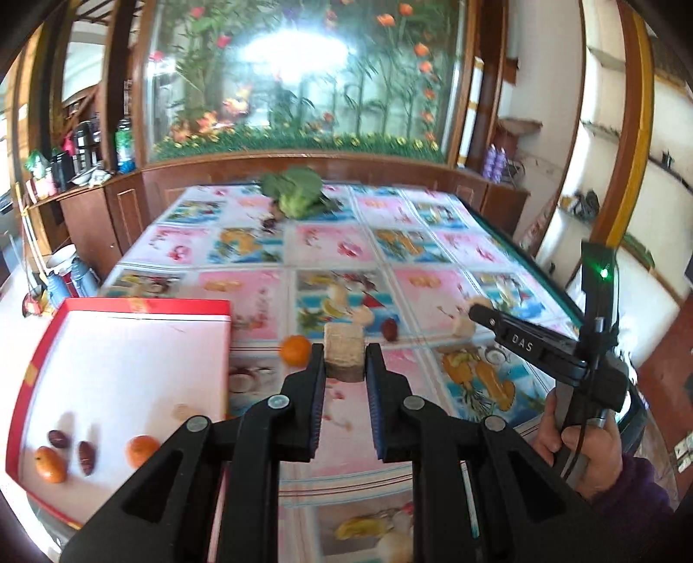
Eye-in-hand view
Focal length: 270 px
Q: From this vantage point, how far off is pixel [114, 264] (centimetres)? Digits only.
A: 110.2
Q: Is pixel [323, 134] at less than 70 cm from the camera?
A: No.
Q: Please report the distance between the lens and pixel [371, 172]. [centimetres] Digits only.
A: 128.3
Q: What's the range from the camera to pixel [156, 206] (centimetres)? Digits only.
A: 113.2
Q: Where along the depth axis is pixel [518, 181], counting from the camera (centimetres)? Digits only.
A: 137.3
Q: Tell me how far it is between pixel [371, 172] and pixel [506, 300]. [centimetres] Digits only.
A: 110.8
